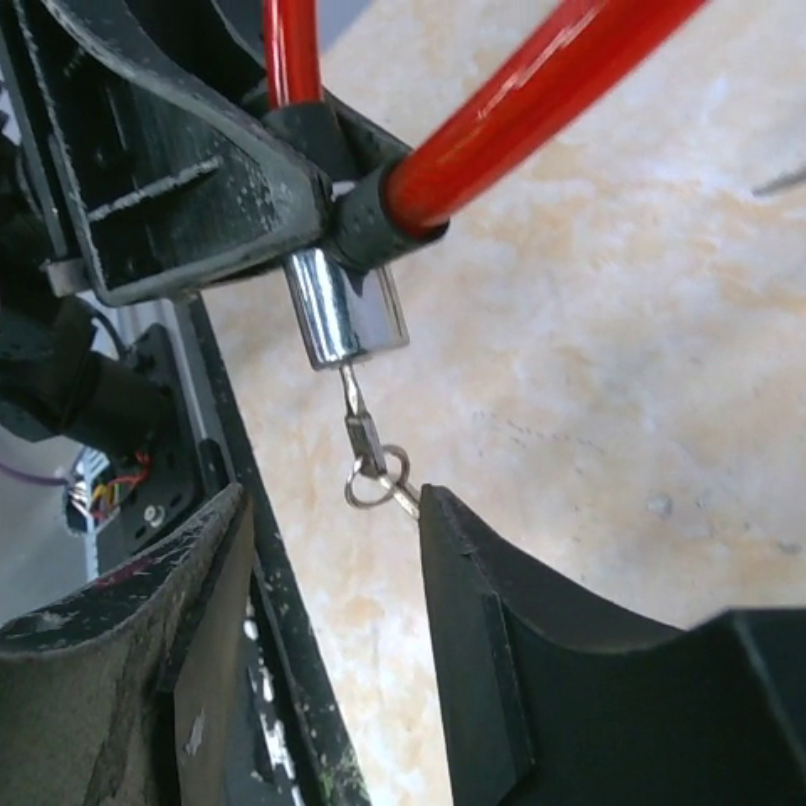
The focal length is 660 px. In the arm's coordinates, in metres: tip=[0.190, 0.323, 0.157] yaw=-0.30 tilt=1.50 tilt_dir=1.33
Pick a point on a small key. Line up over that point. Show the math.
Small key: at (366, 440)
Where the gripper would land: (571, 640)
Error right in the picture ≈ 0.006 m (measured in the arm's xy plane; from this camera angle, the point appears left of the landing spot)
Error up in the picture ≈ 0.013 m
Picture right, in the arm's axes = (cos(yaw), sin(yaw)) = (cos(-0.30), sin(-0.30)) = (0.955, -0.296)
Picture up, in the arm's axes = (-sin(yaw), cos(yaw)) = (0.296, 0.955)
Move = error right × picture right + error up × picture up = 0.006 × (0.955, -0.296) + 0.013 × (0.296, 0.955) = (0.010, 0.011) m
Target = tip + move = (0.190, 0.323) + (0.010, 0.011) = (0.200, 0.334) m
Length of the move = √(0.010² + 0.011²) = 0.015 m
Lined up before the move (within 0.02 m)? 0.015 < 0.02, so yes
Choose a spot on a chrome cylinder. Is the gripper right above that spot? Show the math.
Chrome cylinder: at (346, 309)
Where the gripper would land: (571, 640)
Error right in the picture ≈ 0.015 m (measured in the arm's xy plane; from this camera angle, the point appears left of the landing spot)
Error up in the picture ≈ 0.035 m
Picture right, in the arm's axes = (cos(yaw), sin(yaw)) = (cos(-0.30), sin(-0.30)) = (0.955, -0.296)
Picture up, in the arm's axes = (-sin(yaw), cos(yaw)) = (0.296, 0.955)
Move = error right × picture right + error up × picture up = 0.015 × (0.955, -0.296) + 0.035 × (0.296, 0.955) = (0.025, 0.029) m
Target = tip + move = (0.190, 0.323) + (0.025, 0.029) = (0.215, 0.352) m
Length of the move = √(0.025² + 0.029²) = 0.038 m
Lined up (within 0.02 m)? 0.038 ≥ 0.02, so no
